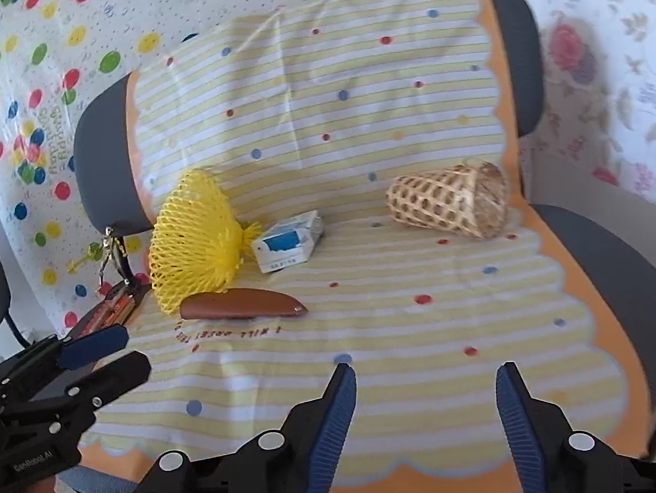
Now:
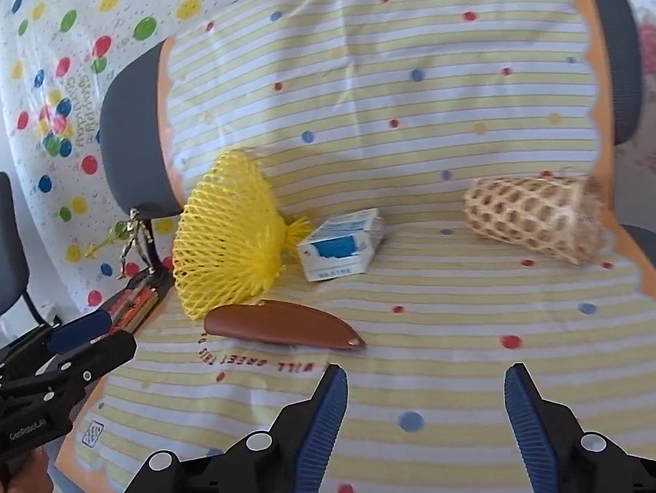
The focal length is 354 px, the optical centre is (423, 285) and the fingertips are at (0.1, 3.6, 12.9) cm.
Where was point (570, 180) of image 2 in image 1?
[469, 168]
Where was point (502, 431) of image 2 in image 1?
[416, 362]
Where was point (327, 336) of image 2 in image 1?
[278, 307]
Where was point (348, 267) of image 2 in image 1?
[294, 258]
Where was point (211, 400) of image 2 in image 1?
[188, 365]
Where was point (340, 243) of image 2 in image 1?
[286, 238]
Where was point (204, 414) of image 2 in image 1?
[182, 377]
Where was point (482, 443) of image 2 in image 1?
[398, 371]
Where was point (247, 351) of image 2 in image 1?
[215, 327]
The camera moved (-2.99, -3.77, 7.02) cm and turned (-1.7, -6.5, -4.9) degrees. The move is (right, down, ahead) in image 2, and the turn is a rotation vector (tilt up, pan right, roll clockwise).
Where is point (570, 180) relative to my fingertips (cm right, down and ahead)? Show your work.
In image 1: (469, 168)
Lens distortion: too large to triangulate
Estimated depth ≈ 29.0 cm
Right of the camera ≈ 13.2 cm
Down from the camera ≈ -9.5 cm
Offset = (right, down, depth) − fingertips = (13.2, -9.5, 29.0) − (0.1, 3.6, 12.9) = (13.1, -13.1, 16.1) cm
If I closed now, would that point be between the fingertips? no
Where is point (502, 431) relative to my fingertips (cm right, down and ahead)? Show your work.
In image 1: (416, 362)
Lens distortion: too large to triangulate
Estimated depth ≈ 19.8 cm
Right of the camera ≈ 4.8 cm
Down from the camera ≈ 8.9 cm
Offset = (right, down, depth) − fingertips = (4.8, 8.9, 19.8) − (0.1, 3.6, 12.9) = (4.7, 5.3, 6.9) cm
If I closed now, would that point be between the fingertips? no
